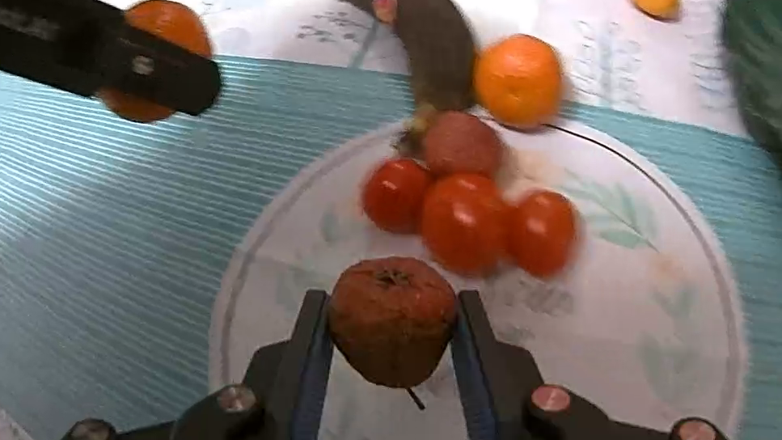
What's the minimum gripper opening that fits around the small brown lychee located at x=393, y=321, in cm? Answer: 2.8 centimetres
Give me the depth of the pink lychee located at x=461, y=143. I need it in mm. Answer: 179 millimetres
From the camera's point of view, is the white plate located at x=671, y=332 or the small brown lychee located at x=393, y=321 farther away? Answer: the white plate
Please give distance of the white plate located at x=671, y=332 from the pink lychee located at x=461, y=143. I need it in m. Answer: 0.106 metres
